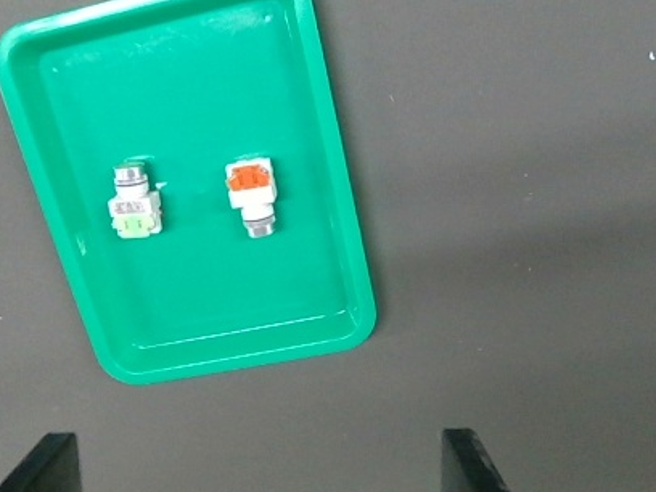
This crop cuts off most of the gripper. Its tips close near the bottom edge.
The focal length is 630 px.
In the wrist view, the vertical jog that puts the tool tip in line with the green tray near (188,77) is 16.3cm up.
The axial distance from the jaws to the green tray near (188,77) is 37.2cm.
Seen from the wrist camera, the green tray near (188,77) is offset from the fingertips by 8.5cm left.
